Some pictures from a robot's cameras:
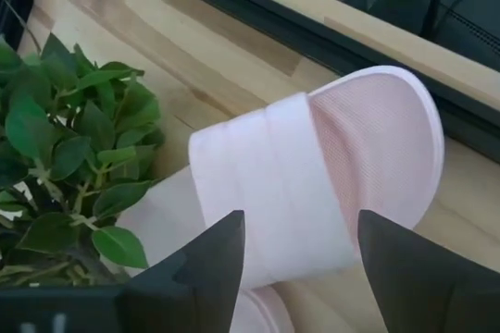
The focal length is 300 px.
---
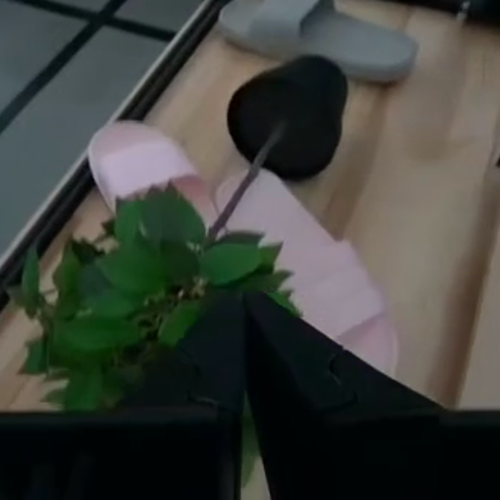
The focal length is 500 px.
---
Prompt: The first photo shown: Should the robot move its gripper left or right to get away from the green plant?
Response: Right

